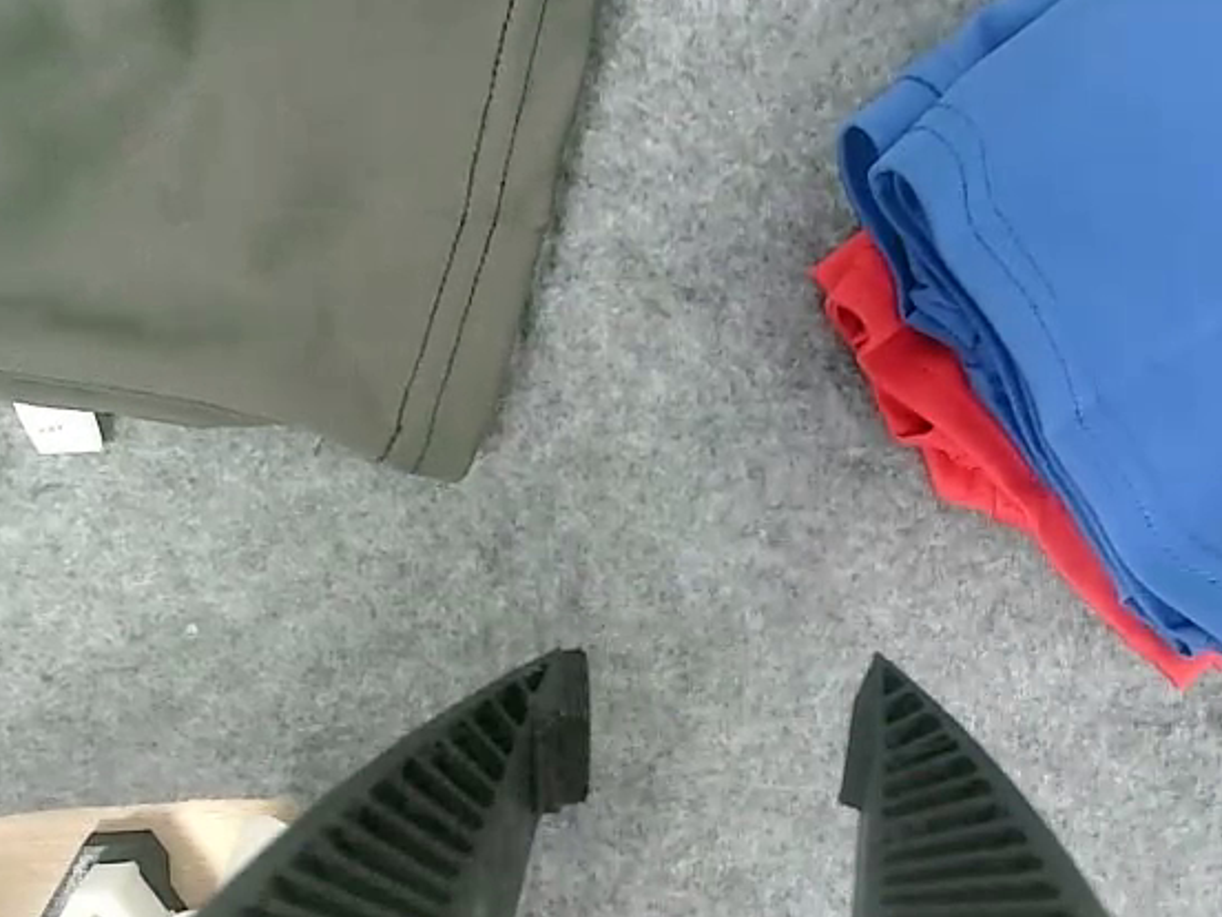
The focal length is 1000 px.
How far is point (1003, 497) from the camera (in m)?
0.246
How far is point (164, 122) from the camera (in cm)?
21.4
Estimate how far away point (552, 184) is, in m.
0.230
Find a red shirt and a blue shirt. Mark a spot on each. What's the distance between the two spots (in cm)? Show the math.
Red shirt: pixel (919, 384), depth ≈ 23.4 cm
Blue shirt: pixel (1163, 251), depth ≈ 22.3 cm
Difference across the image ≈ 5.8 cm
Depth difference = 23.4 − 22.3 = 1.1 cm
Straight-line distance = √(difference across the image² + depth difference²) = √(5.8² + 1.1²) = 5.9 cm
